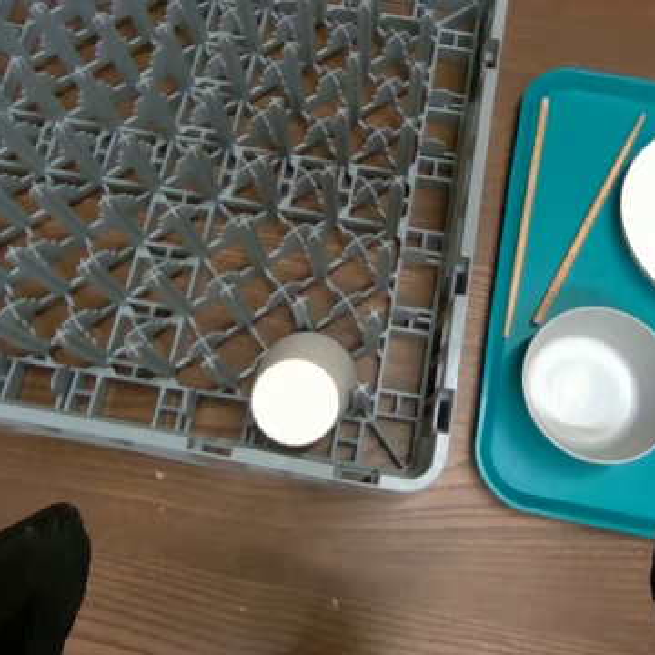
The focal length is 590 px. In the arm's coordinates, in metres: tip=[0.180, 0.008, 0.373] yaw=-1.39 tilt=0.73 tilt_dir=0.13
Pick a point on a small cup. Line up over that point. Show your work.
Small cup: at (304, 382)
Spot straight below the gripper: (348, 505)
Gap right in the image ≈ -0.030 m
Gap up in the image ≈ 0.076 m
Image right, in the arm's axes = (cos(yaw), sin(yaw)) = (cos(-1.39), sin(-1.39)) = (0.180, -0.984)
Image up, in the arm's axes = (-sin(yaw), cos(yaw)) = (0.984, 0.180)
Move = gap right * image right + gap up * image up = -0.030 * (0.180, -0.984) + 0.076 * (0.984, 0.180) = (0.069, 0.043) m
Goal = tip + move = (0.180, 0.008) + (0.069, 0.043) = (0.249, 0.051) m
Length of the move = sqrt(0.069^2 + 0.043^2) = 0.081 m
Already lined up (within 0.02 m)? 0.081 >= 0.02, so no
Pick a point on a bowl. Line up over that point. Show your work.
Bowl: at (599, 373)
Spot straight below the gripper: (348, 505)
Gap right in the image ≈ 0.205 m
Gap up in the image ≈ 0.107 m
Image right, in the arm's axes = (cos(yaw), sin(yaw)) = (cos(-1.39), sin(-1.39)) = (0.180, -0.984)
Image up, in the arm's axes = (-sin(yaw), cos(yaw)) = (0.984, 0.180)
Move = gap right * image right + gap up * image up = 0.205 * (0.180, -0.984) + 0.107 * (0.984, 0.180) = (0.142, -0.182) m
Goal = tip + move = (0.180, 0.008) + (0.142, -0.182) = (0.322, -0.174) m
Length of the move = sqrt(0.142^2 + (-0.182)^2) = 0.231 m
Already lined up (within 0.02 m)? 0.231 >= 0.02, so no
